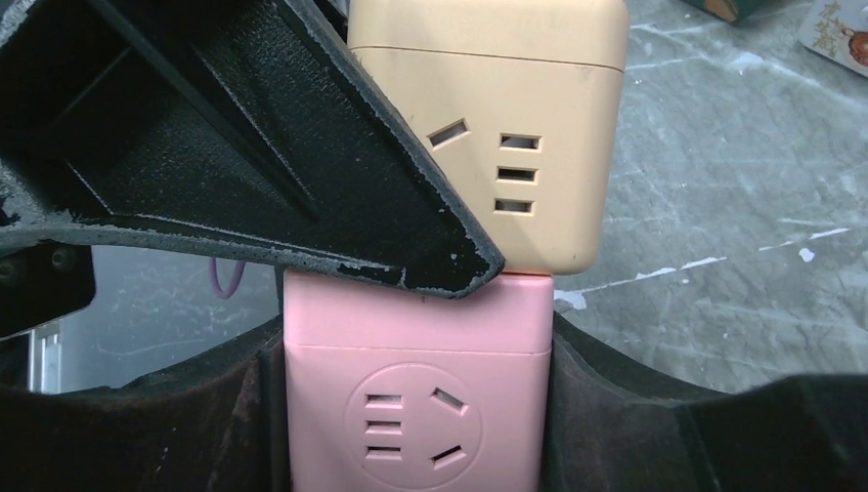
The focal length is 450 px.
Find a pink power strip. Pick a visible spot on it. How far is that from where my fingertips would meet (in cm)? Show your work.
Where the fingertips would meet: at (424, 300), depth ≈ 14.9 cm
Pink power strip: at (417, 371), depth ≈ 9.5 cm
Ahead = object depth - fingertip depth = 9.5 - 14.9 = -5.4 cm
Right of the fingertips ≈ 0.0 cm
Down from the fingertips ≈ 0.9 cm
Straight-line distance = √(ahead² + right² + down²) = √((-5.4)² + 0.0² + 0.9²) = 5.5 cm
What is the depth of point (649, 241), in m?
0.277
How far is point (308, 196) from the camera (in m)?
0.082
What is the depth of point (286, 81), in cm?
7.7
